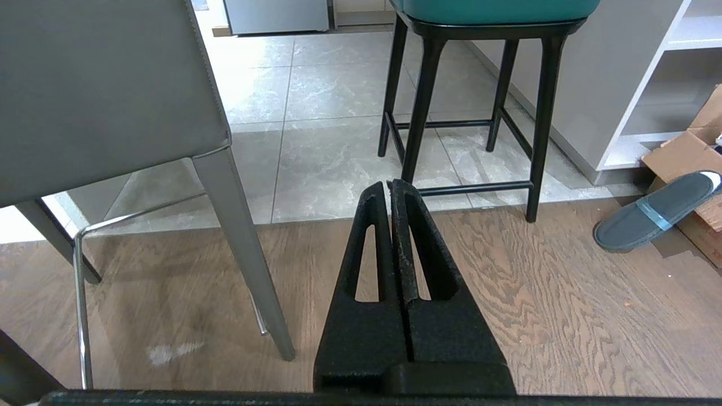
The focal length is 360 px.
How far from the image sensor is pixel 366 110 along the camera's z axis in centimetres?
152.4

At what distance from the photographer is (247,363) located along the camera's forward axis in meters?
0.751

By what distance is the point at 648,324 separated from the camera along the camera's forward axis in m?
0.792

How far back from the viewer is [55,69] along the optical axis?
11.64 inches

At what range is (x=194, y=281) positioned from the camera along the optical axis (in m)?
0.902

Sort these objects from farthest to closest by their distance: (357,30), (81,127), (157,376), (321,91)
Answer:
(357,30) → (321,91) → (157,376) → (81,127)

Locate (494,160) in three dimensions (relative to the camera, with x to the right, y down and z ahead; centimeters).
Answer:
(46.0, -15.0, 125.3)

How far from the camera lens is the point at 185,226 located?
3.391 feet

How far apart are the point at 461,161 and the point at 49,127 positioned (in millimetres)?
1119

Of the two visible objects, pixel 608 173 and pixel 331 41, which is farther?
pixel 331 41

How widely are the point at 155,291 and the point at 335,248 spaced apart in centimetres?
45.3

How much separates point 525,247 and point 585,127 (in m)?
0.422

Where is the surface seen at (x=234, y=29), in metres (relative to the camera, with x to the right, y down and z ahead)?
(-0.777, -1.075, 2.224)

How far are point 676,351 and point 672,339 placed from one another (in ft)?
0.084

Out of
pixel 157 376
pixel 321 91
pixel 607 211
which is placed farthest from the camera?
pixel 321 91

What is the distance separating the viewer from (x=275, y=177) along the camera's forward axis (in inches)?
47.01

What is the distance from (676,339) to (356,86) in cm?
143.8

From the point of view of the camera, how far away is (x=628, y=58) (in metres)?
0.889

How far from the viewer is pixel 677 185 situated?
87.8 centimetres

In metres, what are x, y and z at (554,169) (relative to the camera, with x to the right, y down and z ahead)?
(0.639, -0.116, 1.195)

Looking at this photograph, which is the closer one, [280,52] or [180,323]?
[180,323]

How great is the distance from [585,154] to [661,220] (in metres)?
0.282
